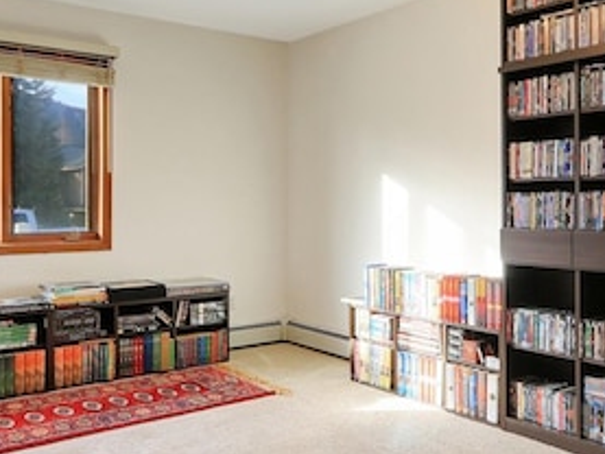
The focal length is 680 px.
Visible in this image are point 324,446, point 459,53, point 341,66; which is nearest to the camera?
point 324,446

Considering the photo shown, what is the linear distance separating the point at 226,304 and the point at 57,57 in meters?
2.21

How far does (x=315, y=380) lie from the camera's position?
4.90 metres

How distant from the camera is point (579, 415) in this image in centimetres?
344

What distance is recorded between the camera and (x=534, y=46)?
3.65 meters

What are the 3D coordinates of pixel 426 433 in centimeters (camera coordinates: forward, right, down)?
(378, 71, 117)

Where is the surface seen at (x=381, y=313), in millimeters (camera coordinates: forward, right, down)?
(4687, 557, 603)

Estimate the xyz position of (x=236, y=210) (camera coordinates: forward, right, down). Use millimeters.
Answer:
(5981, -564, -143)

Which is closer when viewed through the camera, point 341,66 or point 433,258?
point 433,258

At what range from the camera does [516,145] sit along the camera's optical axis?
3.78 meters

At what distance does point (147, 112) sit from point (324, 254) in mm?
1868

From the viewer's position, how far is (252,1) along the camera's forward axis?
16.4 feet

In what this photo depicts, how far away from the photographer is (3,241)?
492 cm

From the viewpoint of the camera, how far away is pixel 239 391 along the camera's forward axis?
4.58m

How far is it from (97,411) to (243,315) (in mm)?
2000

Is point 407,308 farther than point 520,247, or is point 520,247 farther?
point 407,308

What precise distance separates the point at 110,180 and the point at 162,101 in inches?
30.8

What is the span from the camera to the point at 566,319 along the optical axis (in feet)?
11.6

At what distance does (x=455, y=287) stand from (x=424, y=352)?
524 mm

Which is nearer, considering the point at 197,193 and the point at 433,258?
the point at 433,258

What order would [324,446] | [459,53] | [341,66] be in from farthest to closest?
1. [341,66]
2. [459,53]
3. [324,446]

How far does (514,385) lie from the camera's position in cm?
379

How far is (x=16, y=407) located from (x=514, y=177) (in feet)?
11.0
